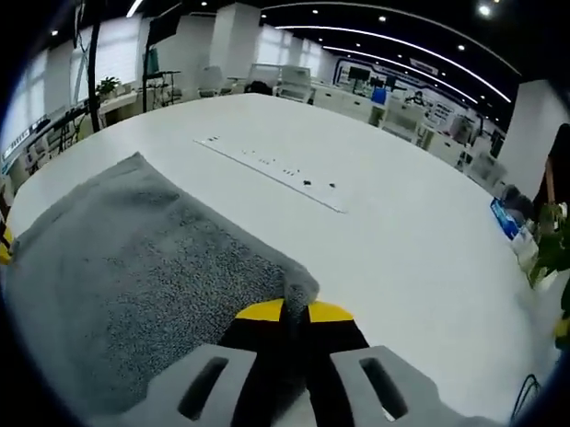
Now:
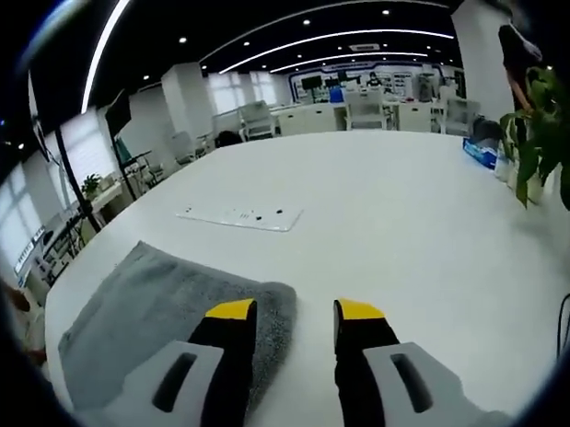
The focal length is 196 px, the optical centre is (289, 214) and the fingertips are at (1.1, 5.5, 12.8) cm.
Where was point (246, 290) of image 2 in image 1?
[275, 268]
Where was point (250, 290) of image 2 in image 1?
[279, 270]
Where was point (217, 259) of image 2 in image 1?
[233, 208]
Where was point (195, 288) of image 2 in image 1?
[198, 239]
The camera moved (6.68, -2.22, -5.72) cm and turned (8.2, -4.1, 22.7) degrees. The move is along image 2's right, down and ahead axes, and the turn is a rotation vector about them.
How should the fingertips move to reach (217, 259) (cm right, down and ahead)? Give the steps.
In image 1: (233, 208)
Lens distortion: too large to triangulate
Depth by eye ≈ 24.5 cm
Right of the camera ≈ -9.6 cm
Down from the camera ≈ 6.1 cm
Offset = (right, down, depth) - fingertips = (-9.6, 6.1, 24.5) - (1.1, 5.5, 12.8) = (-10.7, 0.6, 11.7) cm
Is that point where the fingertips would close? no
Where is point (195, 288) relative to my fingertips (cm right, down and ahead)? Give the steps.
In image 1: (198, 239)
Lens distortion: too large to triangulate
Depth by eye ≈ 20.7 cm
Right of the camera ≈ -11.5 cm
Down from the camera ≈ 9.1 cm
Offset = (right, down, depth) - fingertips = (-11.5, 9.1, 20.7) - (1.1, 5.5, 12.8) = (-12.6, 3.6, 7.9) cm
Is that point where the fingertips would close? no
